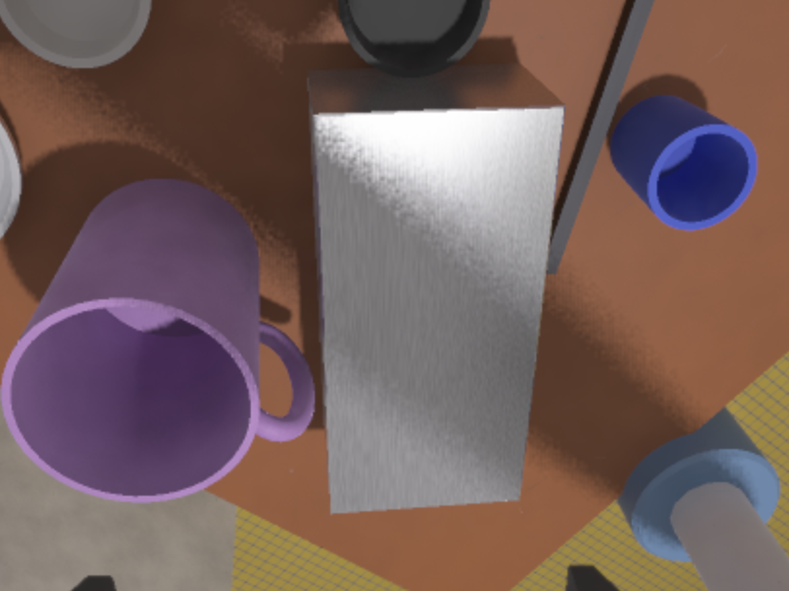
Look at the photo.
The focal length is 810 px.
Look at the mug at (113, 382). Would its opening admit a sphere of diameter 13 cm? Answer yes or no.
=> No
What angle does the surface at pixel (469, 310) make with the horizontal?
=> 0°
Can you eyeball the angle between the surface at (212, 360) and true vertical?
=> 1°
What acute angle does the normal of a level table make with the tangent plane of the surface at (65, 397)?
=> 1°
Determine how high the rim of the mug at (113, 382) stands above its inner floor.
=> 11 cm
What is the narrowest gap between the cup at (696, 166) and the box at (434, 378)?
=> 4 cm
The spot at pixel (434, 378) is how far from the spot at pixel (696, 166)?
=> 16 cm
